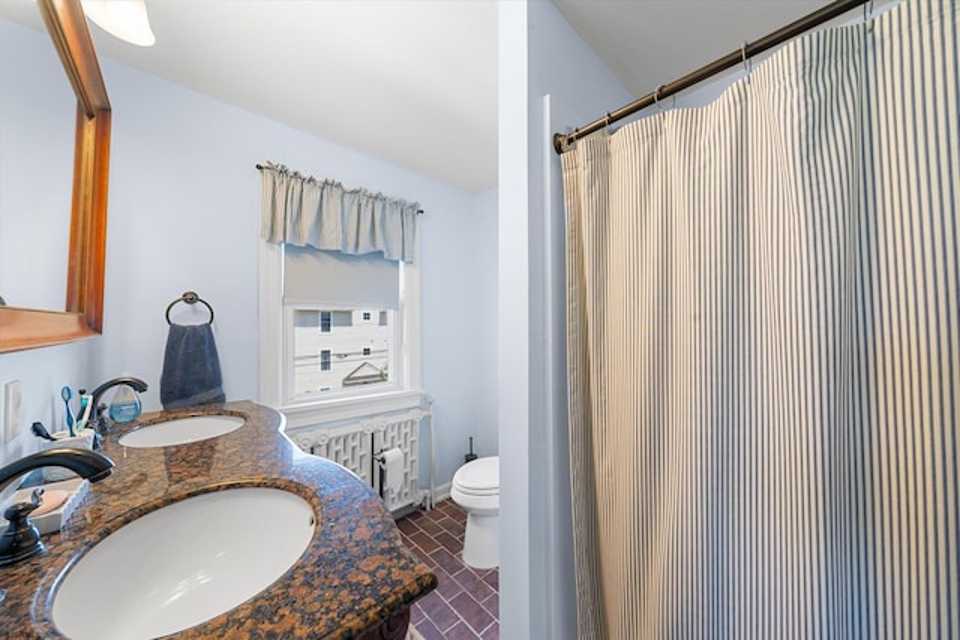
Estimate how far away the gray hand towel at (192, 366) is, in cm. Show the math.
Edges: (190, 324), (190, 406)
Physical size: about 35.4 cm
Size in the image = 406 - 324 = 82 px
Focal length: about 340 px
Depth = focal length * physical size / size in the image = 340 * 35.4 / 82 = 146.8 cm
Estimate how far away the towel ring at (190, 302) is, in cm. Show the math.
Edges: (164, 311), (214, 311)
Physical size: about 22.4 cm
Size in the image = 214 - 164 = 50 px
Depth = focal length * physical size / size in the image = 340 * 22.4 / 50 = 152.3 cm
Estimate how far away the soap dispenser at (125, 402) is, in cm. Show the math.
Edges: (125, 384), (125, 424)
Physical size: about 13.7 cm
Size in the image = 424 - 384 = 40 px
Depth = focal length * physical size / size in the image = 340 * 13.7 / 40 = 116.5 cm
